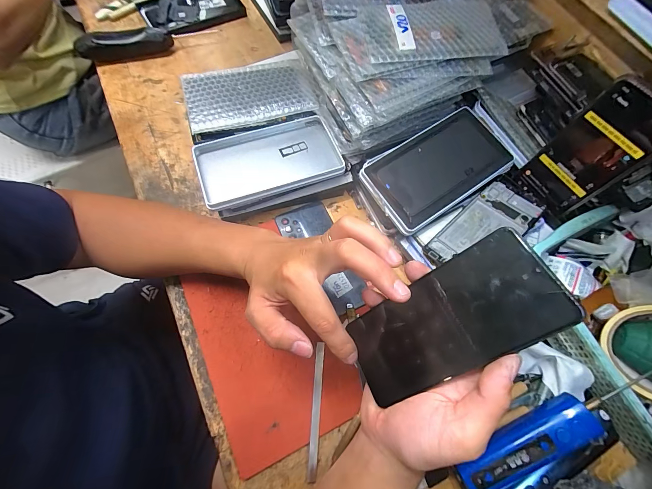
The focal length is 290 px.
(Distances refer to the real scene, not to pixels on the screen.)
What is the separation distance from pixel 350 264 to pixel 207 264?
17.3cm

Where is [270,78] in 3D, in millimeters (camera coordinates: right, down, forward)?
(-78, -232, 410)

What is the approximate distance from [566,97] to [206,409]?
52.0 cm

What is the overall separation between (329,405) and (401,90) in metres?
0.363

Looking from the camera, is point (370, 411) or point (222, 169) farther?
point (222, 169)

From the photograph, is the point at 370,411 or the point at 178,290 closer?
the point at 370,411

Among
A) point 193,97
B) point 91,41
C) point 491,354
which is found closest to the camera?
point 491,354

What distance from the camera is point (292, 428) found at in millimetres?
303

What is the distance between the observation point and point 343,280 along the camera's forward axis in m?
0.369

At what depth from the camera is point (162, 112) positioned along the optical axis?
17.71 inches

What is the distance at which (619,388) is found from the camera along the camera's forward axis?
275 millimetres

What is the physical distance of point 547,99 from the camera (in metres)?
0.348

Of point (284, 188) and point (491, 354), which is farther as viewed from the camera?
point (284, 188)

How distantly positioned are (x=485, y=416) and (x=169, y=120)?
521 mm

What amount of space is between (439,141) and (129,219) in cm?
37.8

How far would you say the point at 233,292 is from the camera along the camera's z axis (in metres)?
0.353

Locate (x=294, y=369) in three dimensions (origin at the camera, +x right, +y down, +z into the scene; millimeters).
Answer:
(-35, 140, 328)

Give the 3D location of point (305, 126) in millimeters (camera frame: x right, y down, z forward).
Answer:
(-29, -171, 422)

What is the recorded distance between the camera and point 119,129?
1.417ft

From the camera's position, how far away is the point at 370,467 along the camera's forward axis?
227 millimetres

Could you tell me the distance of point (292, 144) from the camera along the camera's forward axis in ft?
1.336

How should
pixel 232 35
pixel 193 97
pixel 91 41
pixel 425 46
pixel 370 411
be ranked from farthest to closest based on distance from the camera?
pixel 232 35 → pixel 91 41 → pixel 193 97 → pixel 425 46 → pixel 370 411

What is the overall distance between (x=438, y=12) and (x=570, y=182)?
0.254 metres
